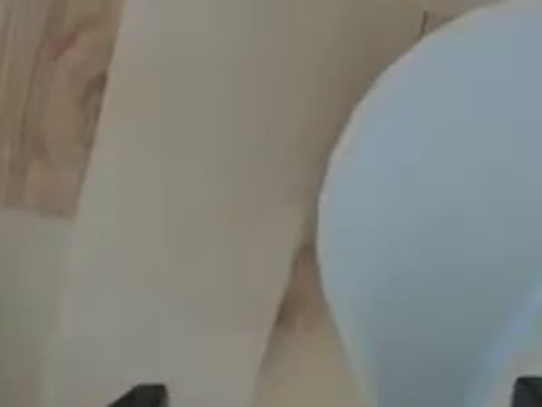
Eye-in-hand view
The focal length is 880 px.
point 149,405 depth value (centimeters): 10
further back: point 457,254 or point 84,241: point 84,241
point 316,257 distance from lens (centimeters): 18
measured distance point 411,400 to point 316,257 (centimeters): 8
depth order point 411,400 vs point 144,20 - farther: point 144,20
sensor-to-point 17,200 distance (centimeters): 16
